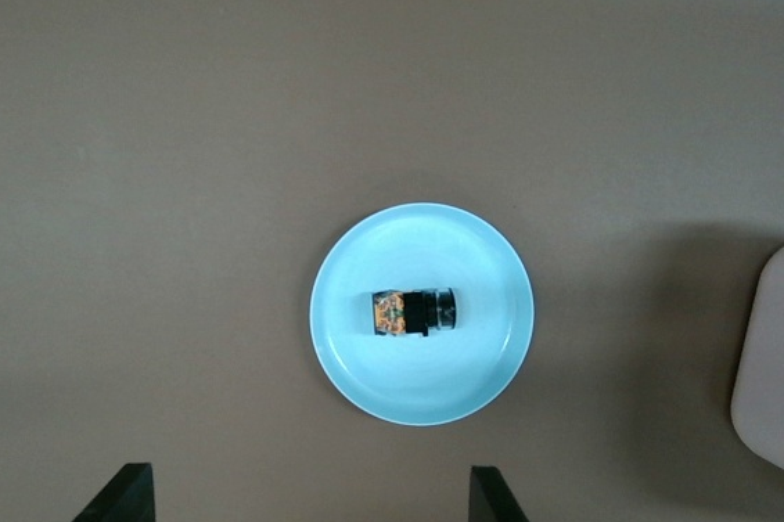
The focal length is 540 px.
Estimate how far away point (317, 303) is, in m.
0.45
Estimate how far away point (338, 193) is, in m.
0.46
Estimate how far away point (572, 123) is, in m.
0.45
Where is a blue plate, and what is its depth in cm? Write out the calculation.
Pixel: (410, 380)
Endpoints: (310, 314), (532, 314)
Size in pixels = 532 - 310 = 222 px
True size ~ 18.5 cm
Depth = focal length * true size / size in pixels = 540 * 18.5 / 222 = 45.0 cm
